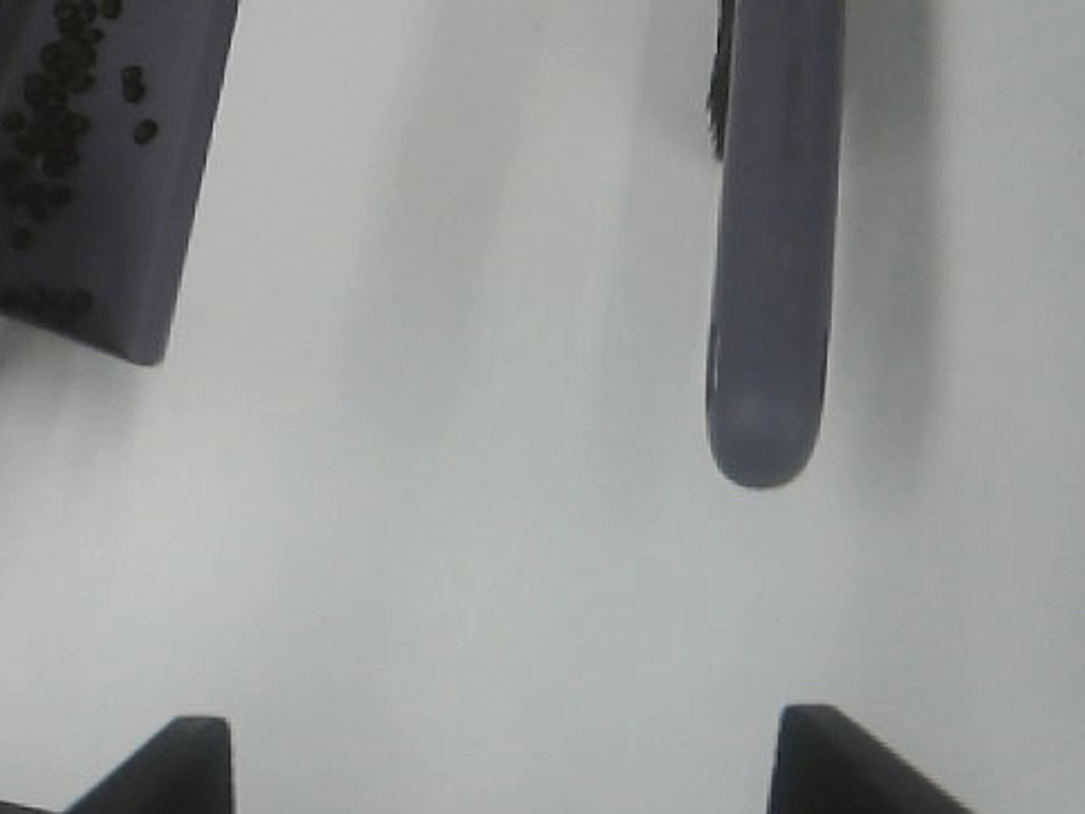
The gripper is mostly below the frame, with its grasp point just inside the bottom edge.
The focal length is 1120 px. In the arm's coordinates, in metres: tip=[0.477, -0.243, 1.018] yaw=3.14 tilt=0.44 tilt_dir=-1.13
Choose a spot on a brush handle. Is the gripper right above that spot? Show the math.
Brush handle: at (774, 294)
Spot straight below the gripper: (630, 616)
Gap right in the image ~ 0.041 m
Gap up in the image ~ 0.086 m
Image right, in the arm's axes = (cos(yaw), sin(yaw)) = (cos(3.14), sin(3.14)) = (-1.000, 0.002)
Image up, in the arm's axes = (-sin(yaw), cos(yaw)) = (-0.002, -1.000)
Move = gap right * image right + gap up * image up = 0.041 * (-1.000, 0.002) + 0.086 * (-0.002, -1.000) = (-0.041, -0.086) m
Target = tip + move = (0.477, -0.243) + (-0.041, -0.086) = (0.436, -0.329) m
Length of the move = sqrt((-0.041)**2 + (-0.086)**2) = 0.095 m
Lined up (within 0.02 m)? 0.095 >= 0.02, so no
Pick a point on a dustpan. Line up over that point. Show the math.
Dustpan: at (70, 182)
Spot straight below the gripper: (630, 616)
Gap right in the image ~ -0.230 m
Gap up in the image ~ 0.173 m
Image right, in the arm's axes = (cos(yaw), sin(yaw)) = (cos(3.14), sin(3.14)) = (-1.000, 0.002)
Image up, in the arm's axes = (-sin(yaw), cos(yaw)) = (-0.002, -1.000)
Move = gap right * image right + gap up * image up = -0.230 * (-1.000, 0.002) + 0.173 * (-0.002, -1.000) = (0.230, -0.173) m
Target = tip + move = (0.477, -0.243) + (0.230, -0.173) = (0.707, -0.416) m
Length of the move = sqrt(0.230**2 + (-0.173)**2) = 0.288 m
Already lined up (within 0.02 m)? 0.288 >= 0.02, so no
